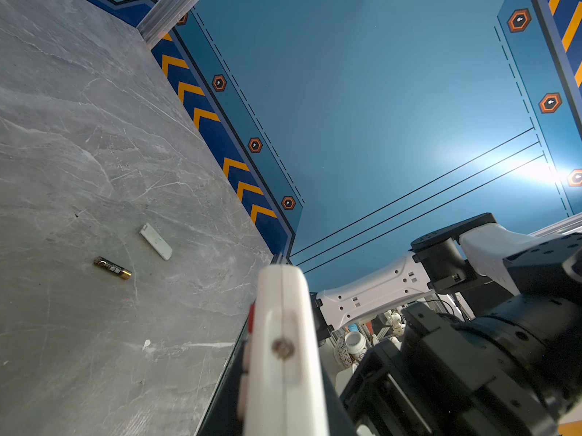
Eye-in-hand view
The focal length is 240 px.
Input: How far does the cover at pixel column 155, row 241 sit from point column 58, row 132? (Unit: millimetres) Return JSON.
Output: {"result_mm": 186}
Input: Distance of the cover at pixel column 155, row 241 from the lens? (Unit: millimetres) Return JSON.
Output: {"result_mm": 371}
Input: How far is point column 75, row 83 from point column 19, row 61? (Unit: millimetres) Return JSON.
Output: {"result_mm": 70}
Input: How far is point column 19, row 61 from me, looking through this camera? (Unit: millimetres) Return JSON.
Output: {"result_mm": 304}
